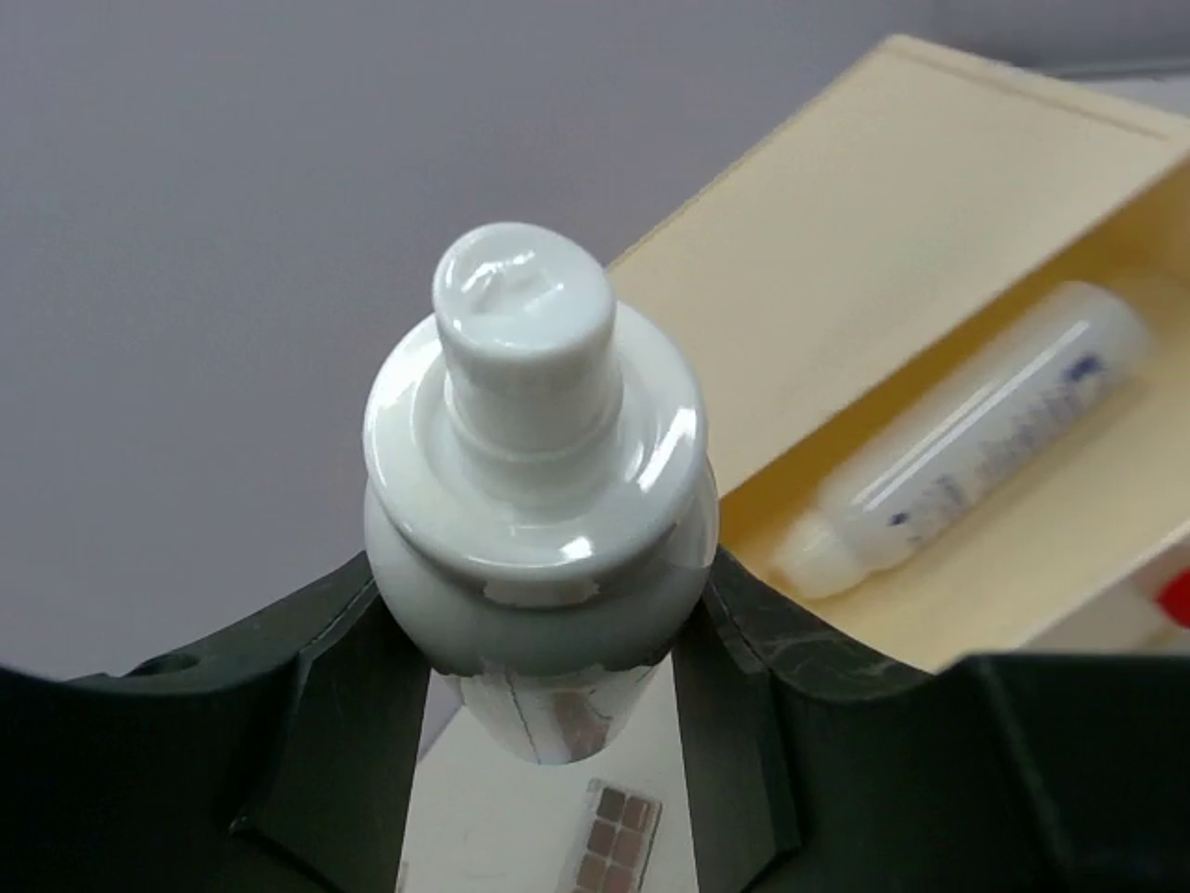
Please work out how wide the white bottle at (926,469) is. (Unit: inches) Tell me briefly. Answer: The white bottle at (926,469) has a width of 1.6 in.
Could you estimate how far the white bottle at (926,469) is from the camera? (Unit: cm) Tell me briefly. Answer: In camera coordinates, the white bottle at (926,469) has a depth of 26.5 cm.
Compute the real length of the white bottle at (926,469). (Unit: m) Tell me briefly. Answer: Judging from the image, the white bottle at (926,469) is about 0.155 m long.
